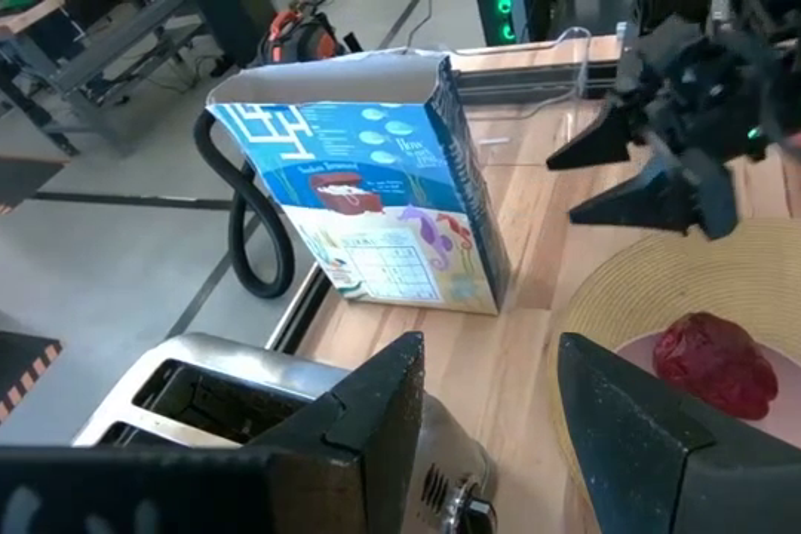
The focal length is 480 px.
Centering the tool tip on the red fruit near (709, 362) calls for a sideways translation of 0.177 m right.
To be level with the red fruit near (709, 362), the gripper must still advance 0.211 m.
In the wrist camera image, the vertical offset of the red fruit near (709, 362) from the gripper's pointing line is 0.128 m down.
